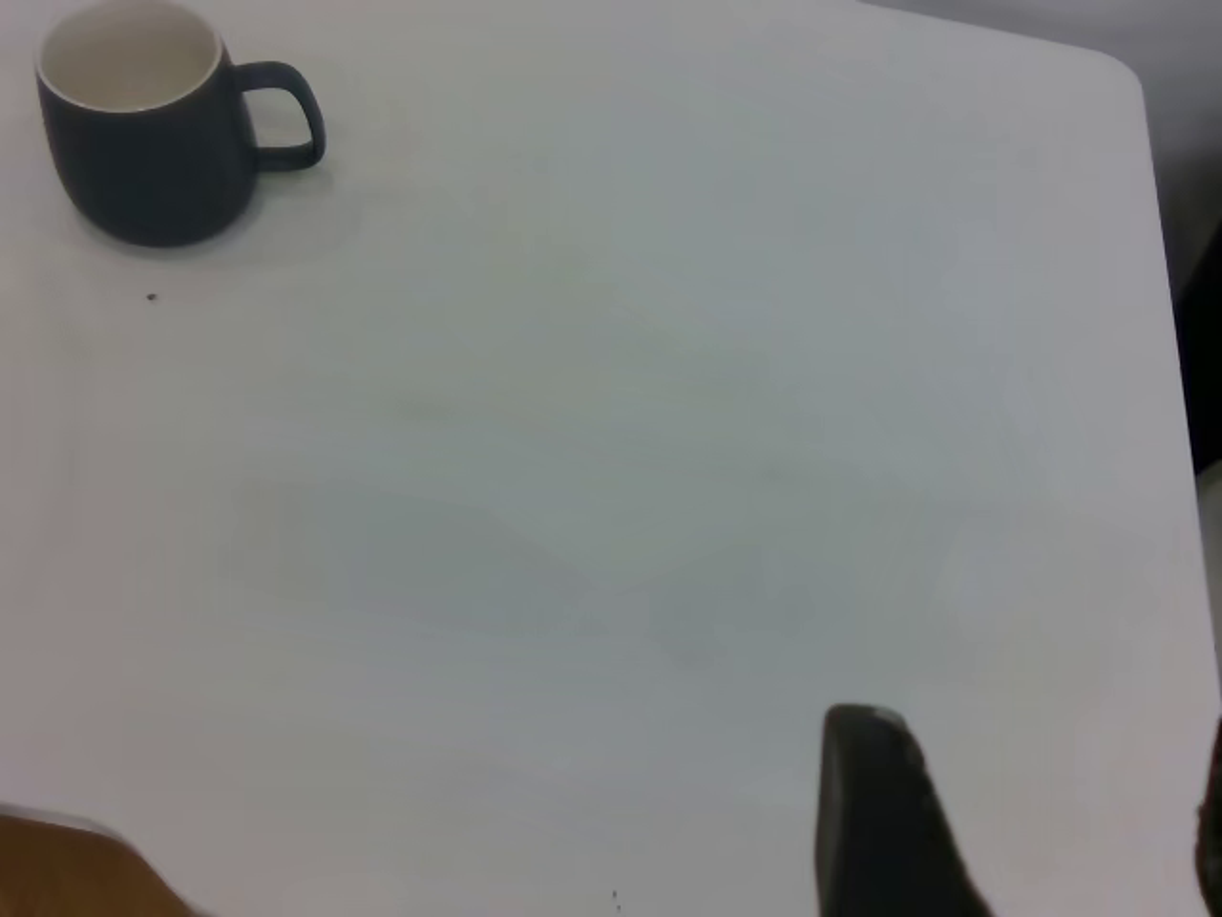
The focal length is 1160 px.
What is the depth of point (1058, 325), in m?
0.595
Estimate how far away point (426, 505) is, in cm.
50.9
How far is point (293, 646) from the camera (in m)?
0.471
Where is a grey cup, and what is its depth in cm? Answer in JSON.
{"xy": [151, 123], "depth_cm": 49.9}
